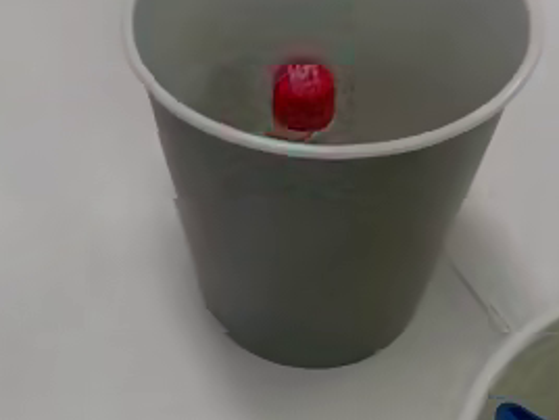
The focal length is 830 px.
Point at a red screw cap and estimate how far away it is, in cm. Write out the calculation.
Position in the image: (301, 99)
Edges: (274, 98), (334, 98)
Size in pixels = 334 - 274 = 60 px
True size ≈ 3.4 cm
Distance = focal length · true size / size in pixels = 830 · 3.4 / 60 = 47.0 cm
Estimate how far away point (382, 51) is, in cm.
51.7
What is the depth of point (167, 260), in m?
0.599
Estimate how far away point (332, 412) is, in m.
0.511
